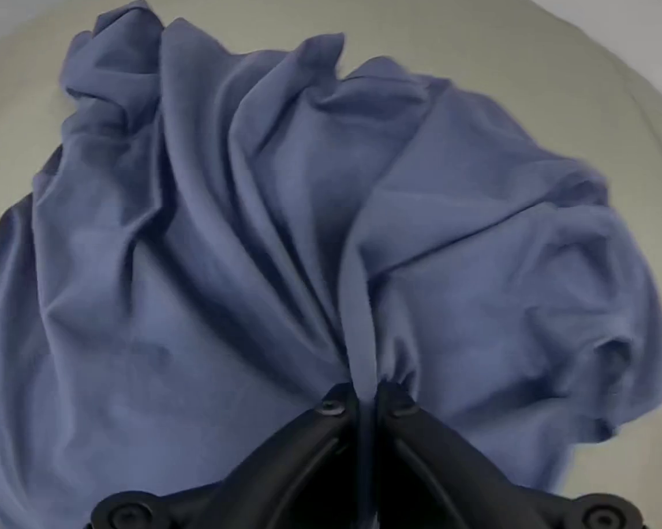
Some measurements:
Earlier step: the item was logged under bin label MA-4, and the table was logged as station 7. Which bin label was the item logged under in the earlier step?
MA-4
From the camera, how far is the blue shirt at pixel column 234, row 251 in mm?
131 millimeters
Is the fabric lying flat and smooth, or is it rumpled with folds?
Rumpled with folds
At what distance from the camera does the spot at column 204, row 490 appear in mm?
62 millimeters
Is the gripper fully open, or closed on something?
Closed on the fabric
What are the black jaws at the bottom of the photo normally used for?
They are used for gripping and holding things.
